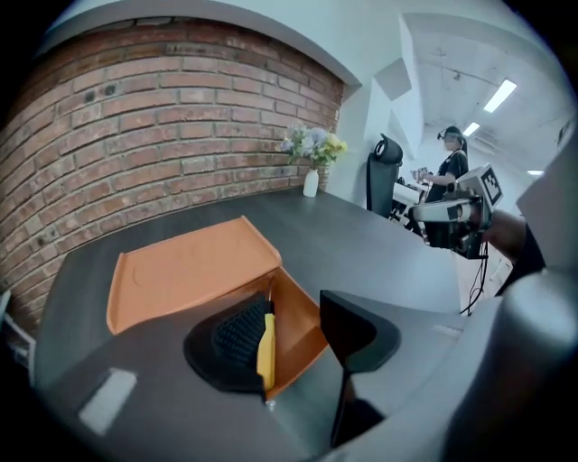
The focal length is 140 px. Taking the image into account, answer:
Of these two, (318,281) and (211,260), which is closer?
(211,260)

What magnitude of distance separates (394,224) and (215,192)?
0.735 meters

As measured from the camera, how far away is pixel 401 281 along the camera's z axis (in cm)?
25.7

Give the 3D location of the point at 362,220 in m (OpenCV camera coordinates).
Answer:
(0.273, -0.031, 0.484)

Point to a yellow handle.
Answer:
(266, 347)

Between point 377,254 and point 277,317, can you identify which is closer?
point 277,317

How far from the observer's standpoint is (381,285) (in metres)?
0.248

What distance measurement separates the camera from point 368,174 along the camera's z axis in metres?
0.670

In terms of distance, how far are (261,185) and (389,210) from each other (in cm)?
100.1

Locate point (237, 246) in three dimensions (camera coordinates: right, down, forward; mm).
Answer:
(-85, 29, 207)

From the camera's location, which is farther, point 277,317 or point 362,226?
point 362,226

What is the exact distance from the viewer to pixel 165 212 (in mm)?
381

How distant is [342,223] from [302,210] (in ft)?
0.497

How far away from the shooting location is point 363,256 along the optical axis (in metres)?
0.319

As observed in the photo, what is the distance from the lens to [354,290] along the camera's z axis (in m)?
0.239

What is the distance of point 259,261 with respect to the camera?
0.191 metres

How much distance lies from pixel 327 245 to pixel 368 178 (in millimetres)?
573

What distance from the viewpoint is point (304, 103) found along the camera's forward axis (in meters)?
0.512
